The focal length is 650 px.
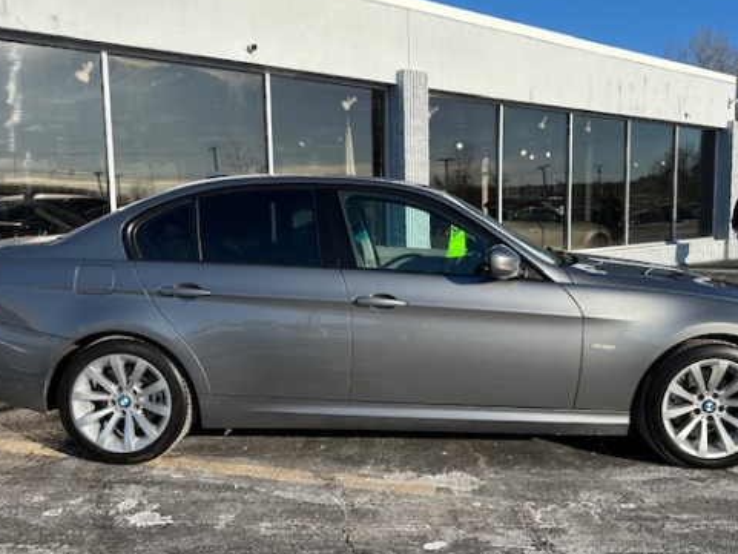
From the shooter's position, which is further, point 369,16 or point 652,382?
point 369,16

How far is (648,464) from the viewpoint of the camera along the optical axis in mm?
3632

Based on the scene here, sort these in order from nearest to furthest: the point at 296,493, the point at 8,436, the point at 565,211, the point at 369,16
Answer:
the point at 296,493, the point at 8,436, the point at 369,16, the point at 565,211

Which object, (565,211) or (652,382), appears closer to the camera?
(652,382)

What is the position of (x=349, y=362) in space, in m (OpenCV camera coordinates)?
(-0.11, 0.46, 3.54)

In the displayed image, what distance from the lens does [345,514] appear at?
10.3 feet

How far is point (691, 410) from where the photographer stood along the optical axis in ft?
11.4

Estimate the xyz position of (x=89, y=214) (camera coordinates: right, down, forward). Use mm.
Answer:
(-3009, -681, 7134)

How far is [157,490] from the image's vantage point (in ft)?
11.3

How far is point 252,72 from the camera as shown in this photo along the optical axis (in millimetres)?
8104

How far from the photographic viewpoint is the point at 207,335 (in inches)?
142

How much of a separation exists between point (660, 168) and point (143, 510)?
42.8 ft

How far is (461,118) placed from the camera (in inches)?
399

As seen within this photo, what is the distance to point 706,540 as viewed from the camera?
2.85 metres

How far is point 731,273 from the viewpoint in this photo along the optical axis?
39.6 ft

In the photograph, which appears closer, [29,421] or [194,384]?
[194,384]

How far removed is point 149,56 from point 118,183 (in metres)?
1.46

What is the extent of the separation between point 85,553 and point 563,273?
2.68 m

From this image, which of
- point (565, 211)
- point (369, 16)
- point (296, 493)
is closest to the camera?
point (296, 493)

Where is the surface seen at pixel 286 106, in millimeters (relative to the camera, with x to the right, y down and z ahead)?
(-1067, -2204, 8463)

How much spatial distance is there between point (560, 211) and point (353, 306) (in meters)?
9.03

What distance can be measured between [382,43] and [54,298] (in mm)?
6411

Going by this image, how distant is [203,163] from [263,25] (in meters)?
1.80
